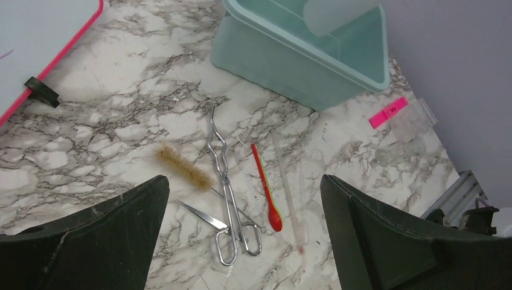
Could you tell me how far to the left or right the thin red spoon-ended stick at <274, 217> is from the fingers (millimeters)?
right: 33
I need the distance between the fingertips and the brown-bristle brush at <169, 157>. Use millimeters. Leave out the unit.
233
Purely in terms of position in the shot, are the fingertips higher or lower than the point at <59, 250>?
higher
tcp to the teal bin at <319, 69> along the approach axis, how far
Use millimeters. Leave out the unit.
268
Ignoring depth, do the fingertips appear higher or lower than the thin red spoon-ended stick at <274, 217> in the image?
higher
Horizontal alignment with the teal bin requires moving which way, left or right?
right
